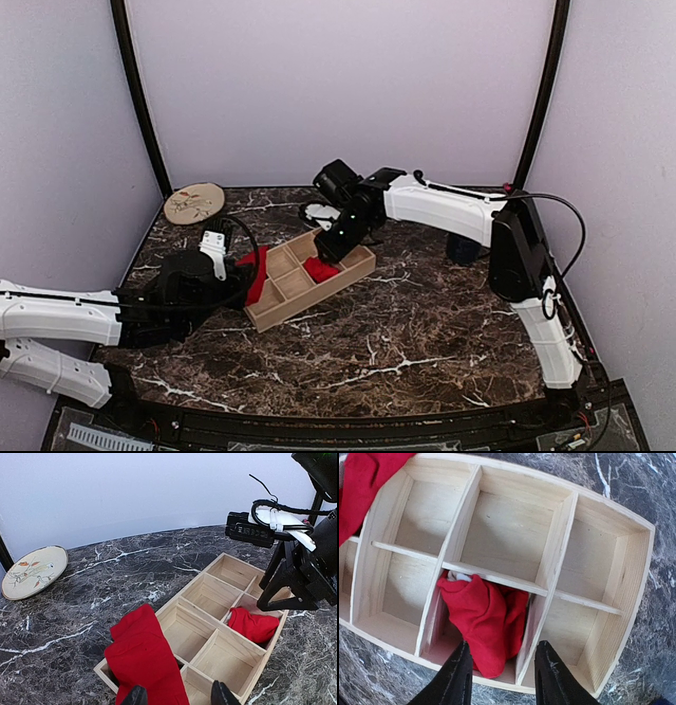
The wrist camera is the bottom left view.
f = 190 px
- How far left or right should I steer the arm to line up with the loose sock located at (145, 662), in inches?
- 1.4 inches left.
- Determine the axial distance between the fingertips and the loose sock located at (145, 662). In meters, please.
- 0.098 meters.
